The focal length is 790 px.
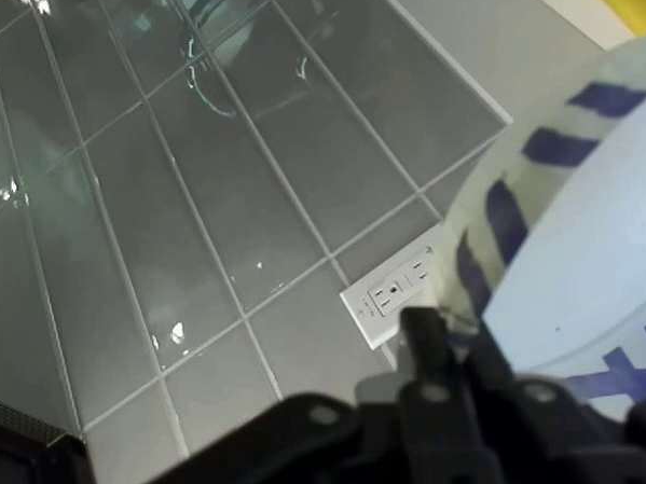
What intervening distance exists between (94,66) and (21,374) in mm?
486

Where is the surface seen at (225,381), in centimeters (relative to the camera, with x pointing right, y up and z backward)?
(-9.4, -13.4, -75.4)

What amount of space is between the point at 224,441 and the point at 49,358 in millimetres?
837

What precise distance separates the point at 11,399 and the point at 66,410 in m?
0.093

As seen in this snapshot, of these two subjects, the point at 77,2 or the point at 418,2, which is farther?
the point at 77,2

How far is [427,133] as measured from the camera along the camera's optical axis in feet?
2.593

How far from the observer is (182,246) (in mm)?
876

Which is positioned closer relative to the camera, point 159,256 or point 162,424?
point 162,424

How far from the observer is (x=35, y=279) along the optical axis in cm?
96.8

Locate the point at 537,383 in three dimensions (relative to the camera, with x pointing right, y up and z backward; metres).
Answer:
(0.035, -0.023, -0.130)

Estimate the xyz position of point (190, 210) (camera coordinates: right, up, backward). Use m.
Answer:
(-0.152, 0.035, -0.899)

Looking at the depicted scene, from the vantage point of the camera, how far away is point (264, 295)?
786mm

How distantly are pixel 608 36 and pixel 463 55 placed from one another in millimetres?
165

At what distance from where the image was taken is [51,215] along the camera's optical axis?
102.3 cm

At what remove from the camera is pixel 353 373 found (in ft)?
2.279

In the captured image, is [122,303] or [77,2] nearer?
[122,303]

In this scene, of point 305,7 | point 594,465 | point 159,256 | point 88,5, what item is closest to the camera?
point 594,465

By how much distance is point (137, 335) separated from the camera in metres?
0.841

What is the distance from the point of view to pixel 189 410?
758 mm

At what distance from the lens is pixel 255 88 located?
3.133 ft

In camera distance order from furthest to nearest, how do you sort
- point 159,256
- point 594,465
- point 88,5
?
1. point 88,5
2. point 159,256
3. point 594,465

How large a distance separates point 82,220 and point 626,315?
2.820 feet
